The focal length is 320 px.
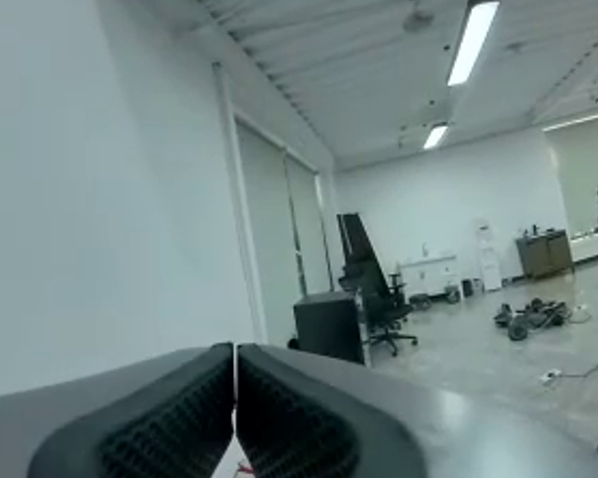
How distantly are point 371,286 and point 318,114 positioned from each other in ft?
8.06

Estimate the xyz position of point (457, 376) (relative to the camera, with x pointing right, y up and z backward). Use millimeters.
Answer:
(1458, -1257, -2881)

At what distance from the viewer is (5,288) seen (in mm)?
589

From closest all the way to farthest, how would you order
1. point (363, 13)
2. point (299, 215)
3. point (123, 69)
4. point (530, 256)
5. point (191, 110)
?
point (123, 69), point (191, 110), point (363, 13), point (299, 215), point (530, 256)

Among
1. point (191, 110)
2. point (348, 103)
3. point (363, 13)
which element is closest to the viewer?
point (191, 110)

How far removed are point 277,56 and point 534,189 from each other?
16.096 ft

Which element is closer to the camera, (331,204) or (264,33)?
(264,33)

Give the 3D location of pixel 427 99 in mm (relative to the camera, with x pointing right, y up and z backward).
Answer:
(1660, 1677, -3812)

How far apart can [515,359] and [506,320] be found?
83.9cm

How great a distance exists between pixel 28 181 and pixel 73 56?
49.6 cm

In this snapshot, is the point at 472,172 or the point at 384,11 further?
the point at 472,172

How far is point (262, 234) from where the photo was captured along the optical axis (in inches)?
113.66

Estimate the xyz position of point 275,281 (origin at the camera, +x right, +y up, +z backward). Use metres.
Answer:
(-0.213, -0.402, -3.055)

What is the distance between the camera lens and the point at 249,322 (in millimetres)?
1871

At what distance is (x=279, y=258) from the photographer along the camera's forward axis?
3260 mm

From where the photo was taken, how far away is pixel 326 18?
198.4 centimetres

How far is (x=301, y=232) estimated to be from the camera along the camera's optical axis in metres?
4.03

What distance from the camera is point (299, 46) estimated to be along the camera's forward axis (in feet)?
7.43

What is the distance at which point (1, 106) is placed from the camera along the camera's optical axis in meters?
0.58

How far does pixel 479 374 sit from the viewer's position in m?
2.81

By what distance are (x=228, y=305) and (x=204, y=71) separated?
1395 millimetres

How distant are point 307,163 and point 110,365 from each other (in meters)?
4.00

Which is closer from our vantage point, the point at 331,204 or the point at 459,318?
the point at 459,318
